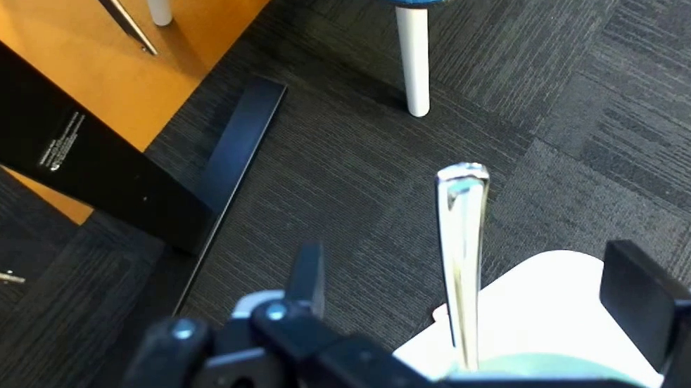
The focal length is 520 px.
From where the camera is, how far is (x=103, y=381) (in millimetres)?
829

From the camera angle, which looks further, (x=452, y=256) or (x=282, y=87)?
(x=282, y=87)

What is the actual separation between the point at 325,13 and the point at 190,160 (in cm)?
42.0

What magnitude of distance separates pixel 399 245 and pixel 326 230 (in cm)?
13.8

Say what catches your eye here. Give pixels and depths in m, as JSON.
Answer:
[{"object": "silvery fork handle", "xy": [460, 242], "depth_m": 0.160}, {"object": "bowl", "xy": [549, 365], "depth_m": 0.195}]

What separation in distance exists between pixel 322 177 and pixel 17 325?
2.005ft

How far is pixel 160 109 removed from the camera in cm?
105.9

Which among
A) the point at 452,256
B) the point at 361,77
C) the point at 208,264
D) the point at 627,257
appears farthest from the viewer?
the point at 361,77

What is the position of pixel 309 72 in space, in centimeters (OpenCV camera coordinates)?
(-7.2, -24.9, 106.7)

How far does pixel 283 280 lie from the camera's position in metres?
0.939

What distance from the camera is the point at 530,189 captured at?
0.972 m

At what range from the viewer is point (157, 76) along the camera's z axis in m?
1.083

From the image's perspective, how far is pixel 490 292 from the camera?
0.274 meters

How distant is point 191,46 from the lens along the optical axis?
109.9cm

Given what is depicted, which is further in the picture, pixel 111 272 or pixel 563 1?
pixel 563 1

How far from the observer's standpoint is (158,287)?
2.843 feet

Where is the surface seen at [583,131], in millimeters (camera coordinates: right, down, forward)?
(469, -124, 1004)

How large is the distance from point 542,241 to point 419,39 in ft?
1.411
